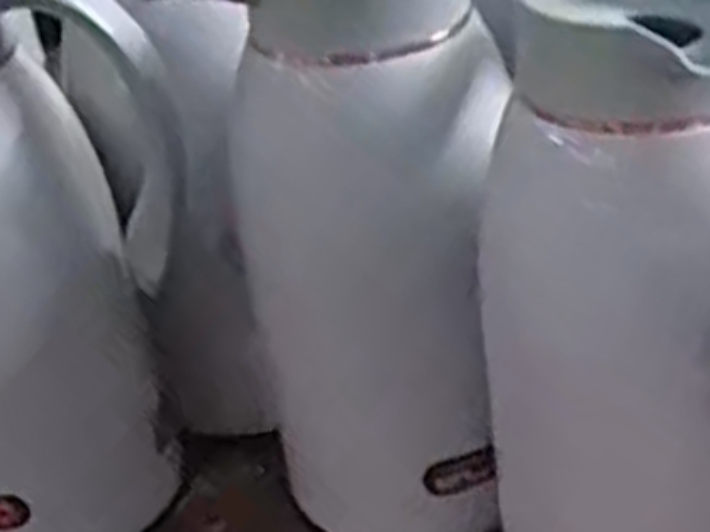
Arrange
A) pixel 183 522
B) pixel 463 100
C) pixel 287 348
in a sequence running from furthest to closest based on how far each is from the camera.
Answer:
pixel 183 522, pixel 287 348, pixel 463 100

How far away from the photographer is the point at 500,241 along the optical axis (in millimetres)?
505

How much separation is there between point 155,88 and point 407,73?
11.4 centimetres

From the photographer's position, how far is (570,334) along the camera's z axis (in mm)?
509

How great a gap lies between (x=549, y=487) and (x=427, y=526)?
0.098 metres

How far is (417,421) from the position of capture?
59.9cm

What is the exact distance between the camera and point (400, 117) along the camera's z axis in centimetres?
54.2

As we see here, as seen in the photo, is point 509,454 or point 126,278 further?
point 126,278

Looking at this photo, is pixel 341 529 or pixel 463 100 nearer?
pixel 463 100

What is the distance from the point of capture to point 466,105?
54.5 cm

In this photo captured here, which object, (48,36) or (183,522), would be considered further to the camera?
(183,522)

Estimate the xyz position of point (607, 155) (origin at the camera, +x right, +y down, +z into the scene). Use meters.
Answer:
(0.088, -0.039, 0.464)

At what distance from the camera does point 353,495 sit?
62.2cm

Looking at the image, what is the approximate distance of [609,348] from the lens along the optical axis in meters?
0.505

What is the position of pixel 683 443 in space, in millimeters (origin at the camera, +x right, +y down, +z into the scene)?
(127, 68, 507)

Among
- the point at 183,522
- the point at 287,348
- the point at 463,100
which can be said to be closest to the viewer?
the point at 463,100

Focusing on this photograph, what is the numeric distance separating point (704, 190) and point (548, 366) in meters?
0.103

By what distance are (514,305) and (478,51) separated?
10.8 centimetres

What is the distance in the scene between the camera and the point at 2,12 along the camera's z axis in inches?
22.95

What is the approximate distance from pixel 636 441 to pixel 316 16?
213 millimetres

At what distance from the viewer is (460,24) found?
0.553m

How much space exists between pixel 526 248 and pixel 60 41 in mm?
225

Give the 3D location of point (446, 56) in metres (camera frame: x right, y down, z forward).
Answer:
(0.037, -0.084, 0.541)
